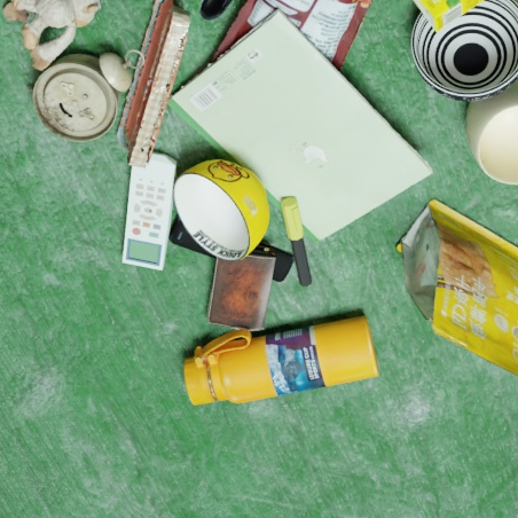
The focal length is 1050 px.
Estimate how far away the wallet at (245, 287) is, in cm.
126.3
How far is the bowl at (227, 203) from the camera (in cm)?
119.0
